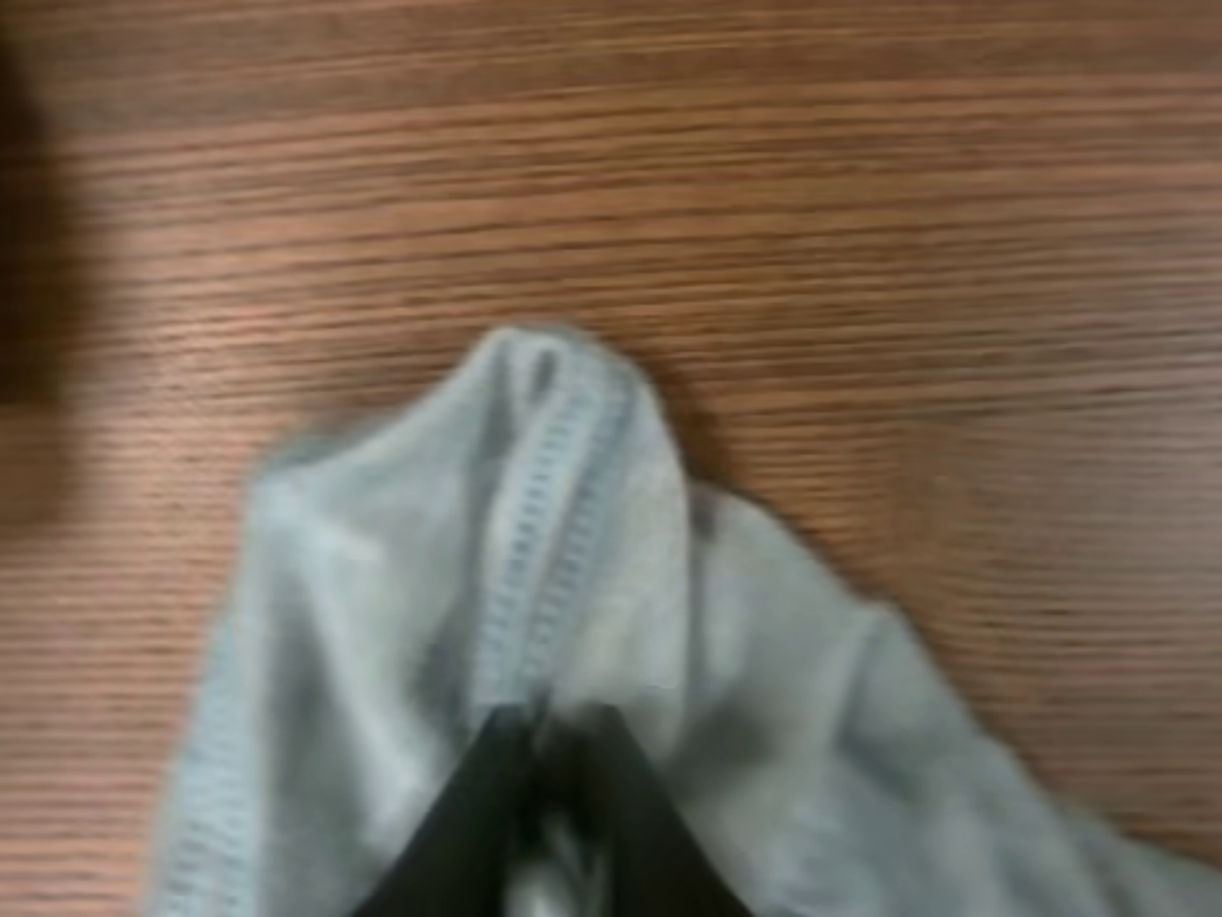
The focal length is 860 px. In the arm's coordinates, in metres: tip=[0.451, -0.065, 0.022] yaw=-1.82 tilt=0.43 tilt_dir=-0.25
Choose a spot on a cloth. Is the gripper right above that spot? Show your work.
Cloth: pixel (490, 563)
Spot straight below the gripper: (556, 683)
Gap right in the image ~ -0.010 m
Gap up in the image ~ 0.017 m
Image right, in the arm's axes = (cos(yaw), sin(yaw)) = (cos(-1.82), sin(-1.82)) = (-0.247, -0.969)
Image up, in the arm's axes = (-sin(yaw), cos(yaw)) = (0.969, -0.247)
Move = gap right * image right + gap up * image up = -0.010 * (-0.247, -0.969) + 0.017 * (0.969, -0.247) = (0.019, 0.005) m
Target = tip + move = (0.451, -0.065) + (0.019, 0.005) = (0.470, -0.060) m
Distance to move = sqrt(0.019**2 + 0.005**2) = 0.01965 m
Lined up (within 0.02 m)? 0.01965 < 0.02, so yes
